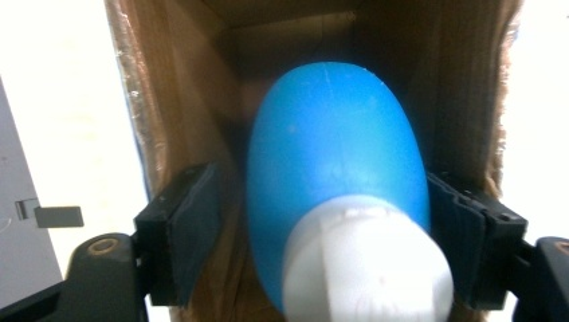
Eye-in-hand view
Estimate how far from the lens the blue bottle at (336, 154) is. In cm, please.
About 7.2 centimetres.

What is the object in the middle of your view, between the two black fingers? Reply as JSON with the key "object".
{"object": "blue bottle with a white cap"}

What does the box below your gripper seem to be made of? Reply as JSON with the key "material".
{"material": "cardboard"}

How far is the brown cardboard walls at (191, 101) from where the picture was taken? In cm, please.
That's 11.3 centimetres.

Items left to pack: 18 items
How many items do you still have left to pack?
I have 18 items left to pack.

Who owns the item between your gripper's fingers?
I can't tell who owns it from the photo.

